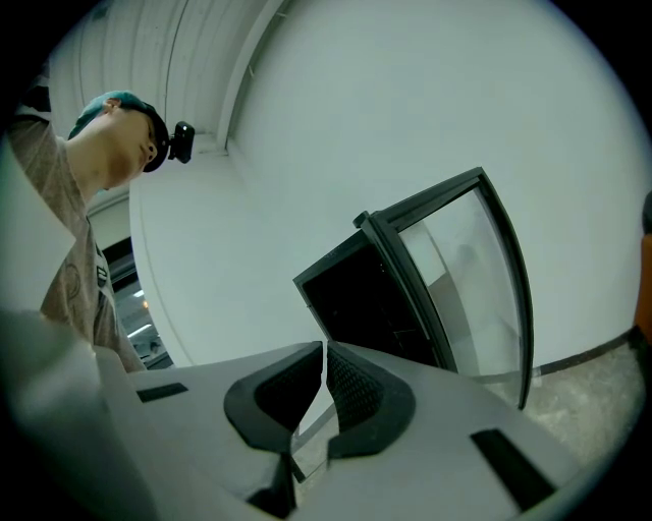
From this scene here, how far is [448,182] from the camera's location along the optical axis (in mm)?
244

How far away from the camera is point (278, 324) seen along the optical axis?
101.2 cm

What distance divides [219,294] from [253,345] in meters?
0.391

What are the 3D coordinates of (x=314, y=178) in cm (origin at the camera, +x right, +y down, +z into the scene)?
(-7.0, -46.8, 80.2)

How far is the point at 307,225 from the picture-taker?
939 millimetres

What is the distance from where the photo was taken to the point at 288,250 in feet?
3.661

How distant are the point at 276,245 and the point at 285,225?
239 millimetres

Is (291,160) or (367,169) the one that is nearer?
(367,169)

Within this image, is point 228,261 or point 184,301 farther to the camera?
point 228,261

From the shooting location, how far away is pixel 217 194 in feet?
3.492

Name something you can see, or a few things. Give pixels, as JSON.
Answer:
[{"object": "fridge", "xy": [356, 294]}]

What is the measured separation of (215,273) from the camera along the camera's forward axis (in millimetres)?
890

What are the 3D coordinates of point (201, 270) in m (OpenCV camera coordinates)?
(-0.815, 0.054, 0.840)

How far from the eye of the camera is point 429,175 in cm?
47.8

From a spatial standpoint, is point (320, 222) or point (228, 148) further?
point (228, 148)

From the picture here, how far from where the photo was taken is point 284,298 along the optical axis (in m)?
1.104

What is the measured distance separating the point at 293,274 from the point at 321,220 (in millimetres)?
499

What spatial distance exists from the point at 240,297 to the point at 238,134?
1492mm
